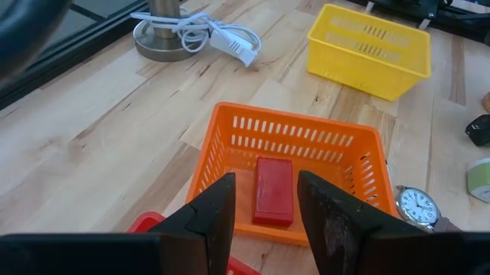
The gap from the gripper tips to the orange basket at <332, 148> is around 16.4cm.
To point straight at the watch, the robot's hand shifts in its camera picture down.
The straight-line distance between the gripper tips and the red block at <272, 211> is 11.5cm.
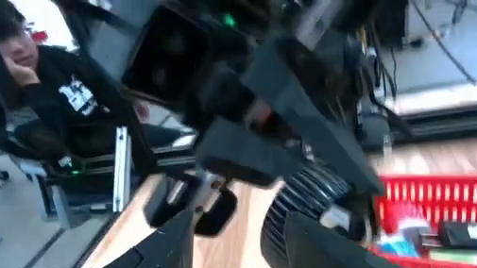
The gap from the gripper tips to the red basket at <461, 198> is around 29.2cm.
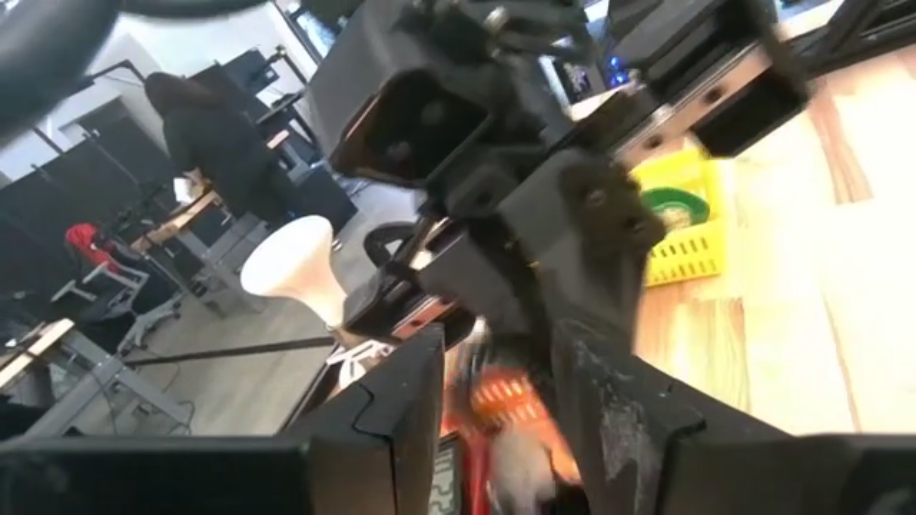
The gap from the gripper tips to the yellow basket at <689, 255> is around 27.9cm.
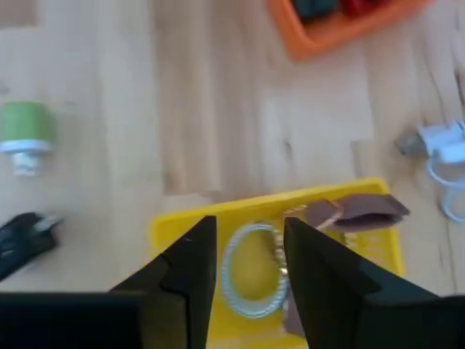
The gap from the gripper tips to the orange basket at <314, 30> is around 21.7cm.
